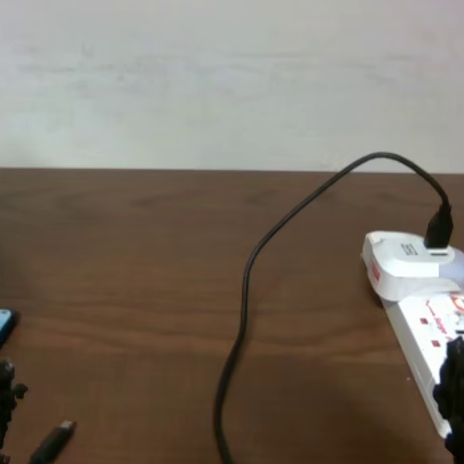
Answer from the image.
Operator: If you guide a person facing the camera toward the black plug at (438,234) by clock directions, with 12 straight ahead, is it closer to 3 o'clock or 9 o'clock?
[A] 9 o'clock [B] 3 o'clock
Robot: A
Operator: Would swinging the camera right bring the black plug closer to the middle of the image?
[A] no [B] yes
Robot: B
